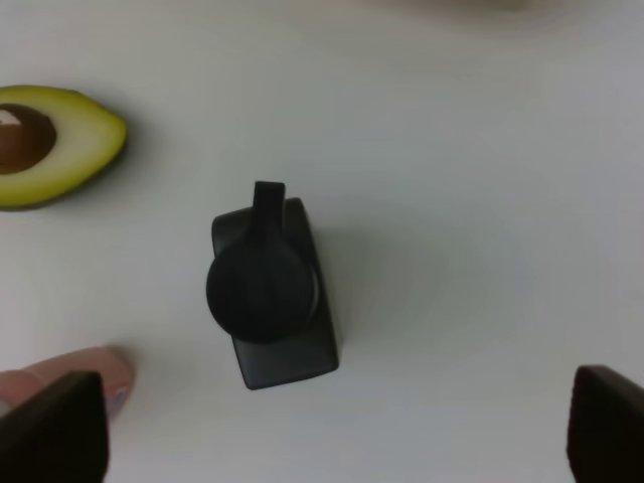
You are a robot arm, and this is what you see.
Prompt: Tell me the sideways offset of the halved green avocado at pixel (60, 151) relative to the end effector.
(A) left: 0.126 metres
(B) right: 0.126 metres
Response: A

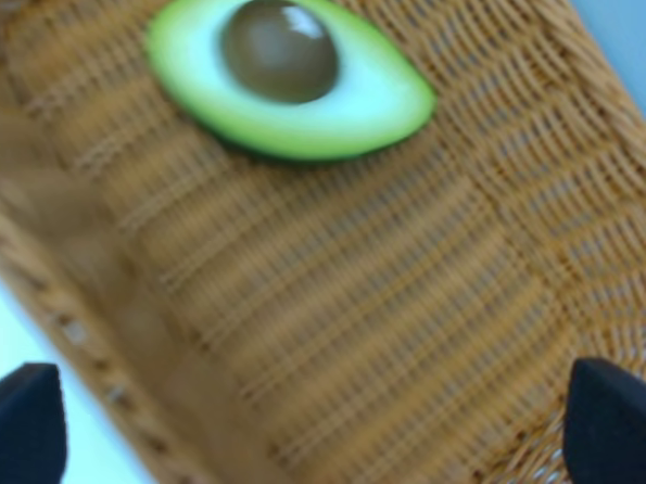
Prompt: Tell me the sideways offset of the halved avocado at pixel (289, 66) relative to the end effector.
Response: Left: 0.007 metres.

